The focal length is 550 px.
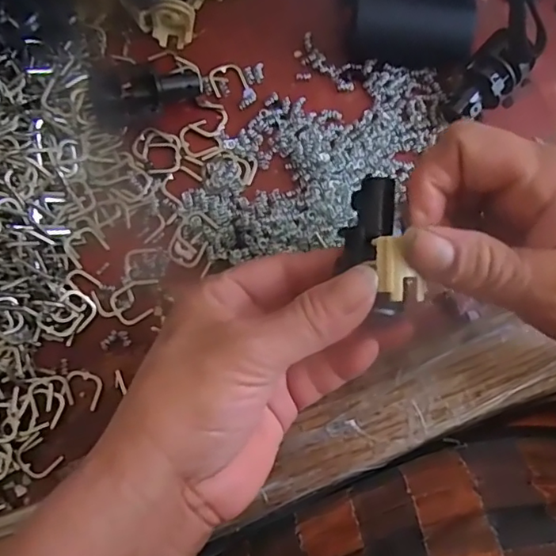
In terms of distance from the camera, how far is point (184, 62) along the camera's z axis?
0.967ft

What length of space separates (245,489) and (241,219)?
13.2 cm

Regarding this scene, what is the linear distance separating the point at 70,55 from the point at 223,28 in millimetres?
83

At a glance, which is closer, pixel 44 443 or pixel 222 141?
pixel 44 443

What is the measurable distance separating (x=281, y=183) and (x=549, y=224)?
0.144 metres

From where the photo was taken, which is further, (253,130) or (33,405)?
(253,130)

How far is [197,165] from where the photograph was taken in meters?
0.285

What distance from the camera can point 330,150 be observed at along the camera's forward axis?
282mm

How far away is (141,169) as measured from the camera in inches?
11.09

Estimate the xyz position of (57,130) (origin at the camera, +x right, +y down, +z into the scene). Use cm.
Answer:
(-11.1, -7.4, 27.6)

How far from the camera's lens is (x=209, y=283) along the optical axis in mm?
206

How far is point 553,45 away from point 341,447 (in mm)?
246

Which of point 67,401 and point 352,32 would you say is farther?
point 352,32

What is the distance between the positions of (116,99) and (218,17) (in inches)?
3.03

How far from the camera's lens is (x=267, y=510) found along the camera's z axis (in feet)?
0.796

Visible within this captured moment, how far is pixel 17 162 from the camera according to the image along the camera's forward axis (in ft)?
0.863

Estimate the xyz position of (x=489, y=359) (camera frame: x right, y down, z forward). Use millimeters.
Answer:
(99, 38, 257)

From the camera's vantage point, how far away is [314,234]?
0.269 meters

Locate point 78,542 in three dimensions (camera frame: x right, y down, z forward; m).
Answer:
(-0.059, 0.078, 0.162)

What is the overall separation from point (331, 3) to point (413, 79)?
6.2 cm

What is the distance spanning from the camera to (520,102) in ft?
0.983
